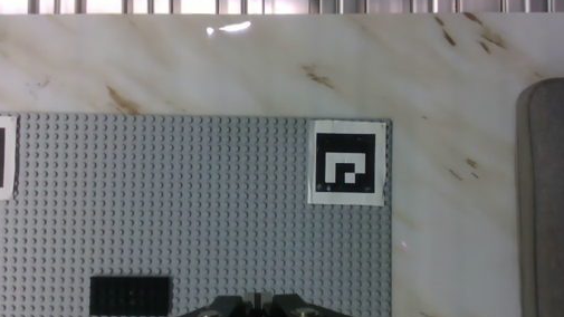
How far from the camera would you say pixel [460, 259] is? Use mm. 427 mm
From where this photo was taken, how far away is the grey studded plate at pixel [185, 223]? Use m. 0.421 m
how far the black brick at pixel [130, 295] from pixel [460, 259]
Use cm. 27.6 cm
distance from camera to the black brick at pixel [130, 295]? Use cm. 41.3 cm
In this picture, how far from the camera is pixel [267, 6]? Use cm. 43.7 cm
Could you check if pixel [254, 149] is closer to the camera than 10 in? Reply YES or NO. NO
